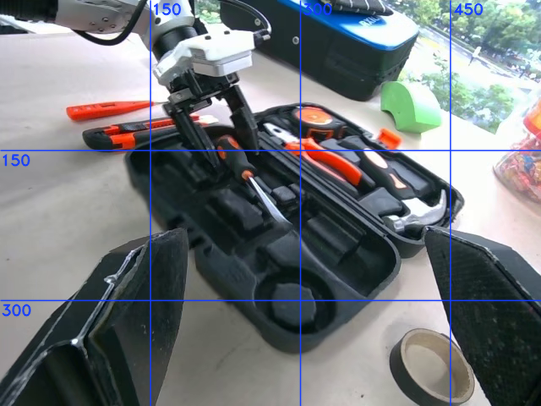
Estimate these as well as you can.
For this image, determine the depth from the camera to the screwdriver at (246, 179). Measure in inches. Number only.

12.4

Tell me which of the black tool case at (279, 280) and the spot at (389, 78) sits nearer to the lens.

black tool case at (279, 280)

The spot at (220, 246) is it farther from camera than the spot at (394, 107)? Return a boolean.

False

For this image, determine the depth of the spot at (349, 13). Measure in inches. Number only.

21.6

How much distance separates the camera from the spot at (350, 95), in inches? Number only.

22.1

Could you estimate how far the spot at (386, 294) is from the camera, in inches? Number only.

11.0

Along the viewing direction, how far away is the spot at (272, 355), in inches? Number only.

8.9

